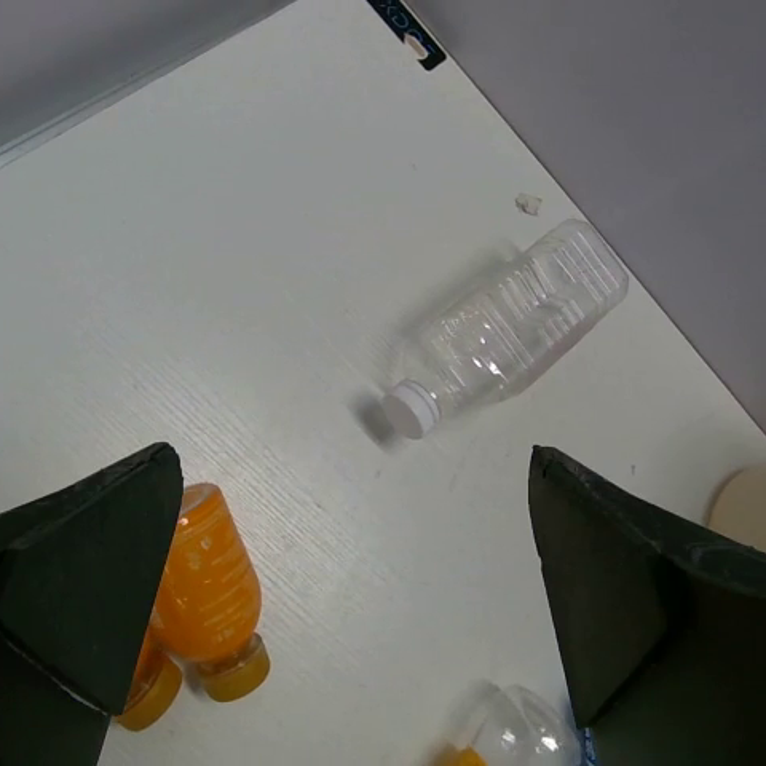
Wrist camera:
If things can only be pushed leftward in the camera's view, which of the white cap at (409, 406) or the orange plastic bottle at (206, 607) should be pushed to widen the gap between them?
the orange plastic bottle

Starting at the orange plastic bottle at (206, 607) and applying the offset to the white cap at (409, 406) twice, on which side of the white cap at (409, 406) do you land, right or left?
right

